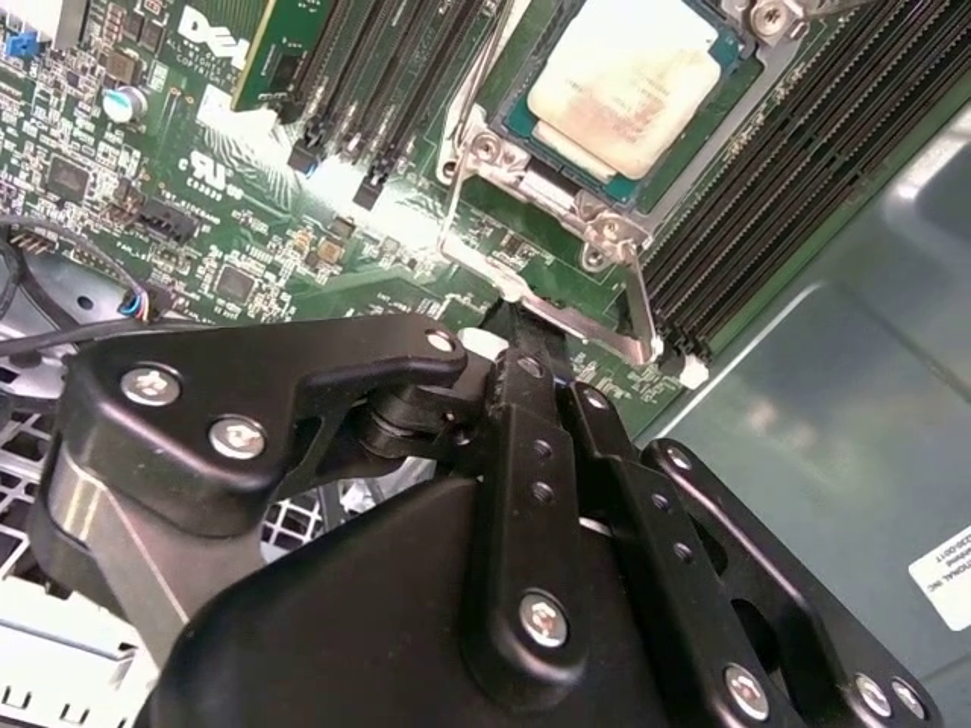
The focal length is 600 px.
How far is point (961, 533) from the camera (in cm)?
12.8
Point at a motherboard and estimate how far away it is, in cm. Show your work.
Position in the image: (622, 167)
Edge pixels: (34, 216), (847, 216)
Size in the image = 847 − 34 = 813 px
True size ≈ 26.5 cm
Depth = focal length × true size ÷ size in the image = 600 × 26.5 ÷ 813 = 19.6 cm
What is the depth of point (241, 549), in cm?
6.8
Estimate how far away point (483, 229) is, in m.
0.198
